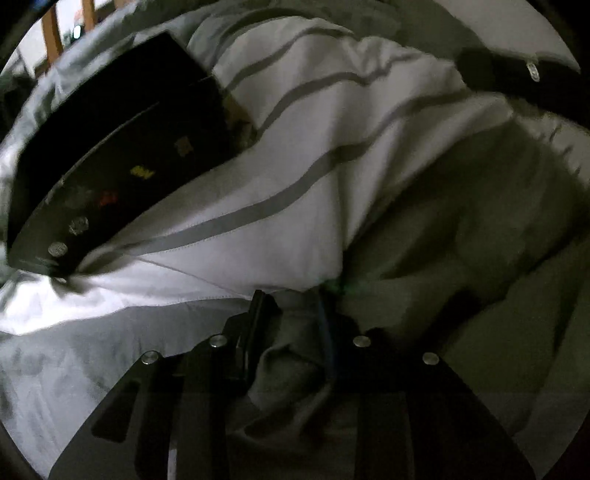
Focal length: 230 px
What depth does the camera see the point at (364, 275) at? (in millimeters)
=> 112 millimeters.
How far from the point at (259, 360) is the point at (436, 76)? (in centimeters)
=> 21.7 centimeters.
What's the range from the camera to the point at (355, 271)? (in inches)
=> 4.5 inches.
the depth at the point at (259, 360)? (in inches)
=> 3.0 inches.
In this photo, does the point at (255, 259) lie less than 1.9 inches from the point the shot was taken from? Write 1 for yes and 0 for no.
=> 0
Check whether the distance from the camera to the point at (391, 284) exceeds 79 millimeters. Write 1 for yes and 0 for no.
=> 1
